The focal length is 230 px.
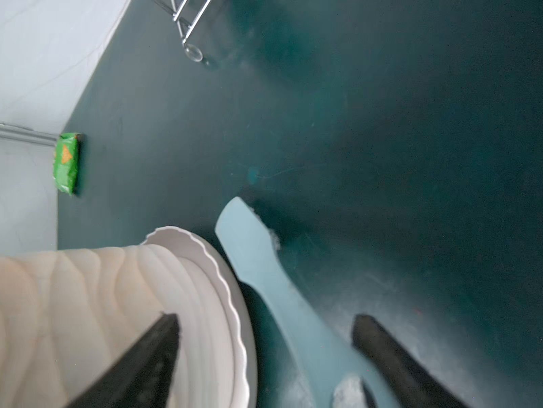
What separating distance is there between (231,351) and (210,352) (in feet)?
0.062

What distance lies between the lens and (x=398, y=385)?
0.249ft

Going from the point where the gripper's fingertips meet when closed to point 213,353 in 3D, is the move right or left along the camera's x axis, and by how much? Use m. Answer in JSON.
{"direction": "left", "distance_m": 0.039}

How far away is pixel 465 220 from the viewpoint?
4.61 inches

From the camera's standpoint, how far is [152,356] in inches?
3.02

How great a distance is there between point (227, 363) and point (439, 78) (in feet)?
0.729

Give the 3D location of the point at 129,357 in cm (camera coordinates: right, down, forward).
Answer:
(-4.8, 4.8, 7.5)

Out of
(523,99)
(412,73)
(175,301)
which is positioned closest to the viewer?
(523,99)

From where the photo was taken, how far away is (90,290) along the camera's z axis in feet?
0.465

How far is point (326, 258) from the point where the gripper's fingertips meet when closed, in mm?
74

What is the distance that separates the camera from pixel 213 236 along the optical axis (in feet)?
0.730

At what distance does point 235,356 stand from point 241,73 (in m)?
0.232

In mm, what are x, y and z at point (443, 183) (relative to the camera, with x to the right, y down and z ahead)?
(88, -10, 123)

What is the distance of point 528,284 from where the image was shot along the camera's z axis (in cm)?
10.4

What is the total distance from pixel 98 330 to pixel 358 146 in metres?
0.189

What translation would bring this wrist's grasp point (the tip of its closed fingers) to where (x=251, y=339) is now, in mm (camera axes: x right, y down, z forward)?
(-11, 50, 86)

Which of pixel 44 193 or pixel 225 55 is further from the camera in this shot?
pixel 44 193

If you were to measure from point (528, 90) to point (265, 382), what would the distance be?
0.223 meters

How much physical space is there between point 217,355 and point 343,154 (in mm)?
165

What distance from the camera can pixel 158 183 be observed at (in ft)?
0.965

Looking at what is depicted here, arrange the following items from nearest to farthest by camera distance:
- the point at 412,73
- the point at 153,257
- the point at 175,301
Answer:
the point at 412,73, the point at 175,301, the point at 153,257

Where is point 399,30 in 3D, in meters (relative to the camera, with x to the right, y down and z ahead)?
(0.076, -0.097, 0.140)

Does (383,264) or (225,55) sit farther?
(225,55)

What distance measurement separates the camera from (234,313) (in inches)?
6.88

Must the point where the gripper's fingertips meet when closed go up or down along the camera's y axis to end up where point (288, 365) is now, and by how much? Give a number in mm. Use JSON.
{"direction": "down", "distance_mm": 59}

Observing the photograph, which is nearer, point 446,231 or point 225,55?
point 446,231

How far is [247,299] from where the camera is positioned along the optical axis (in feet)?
0.632
